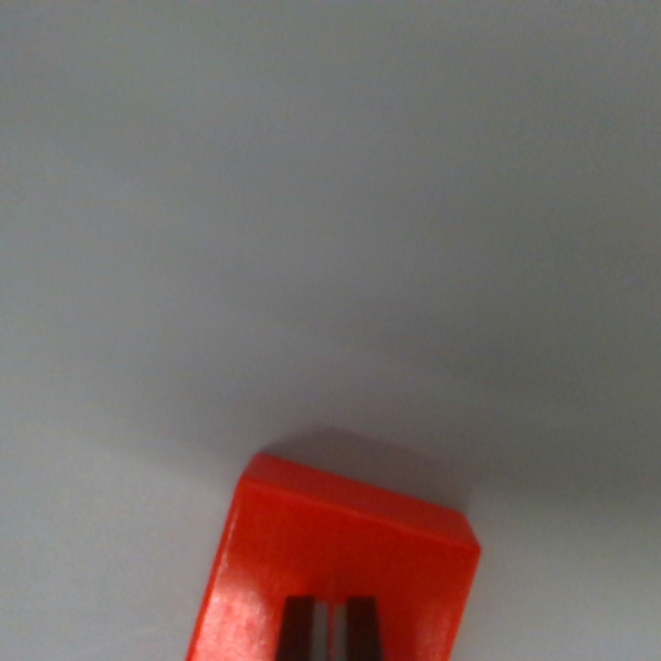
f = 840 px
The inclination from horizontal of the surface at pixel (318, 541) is 2°.
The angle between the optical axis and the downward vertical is 4°.
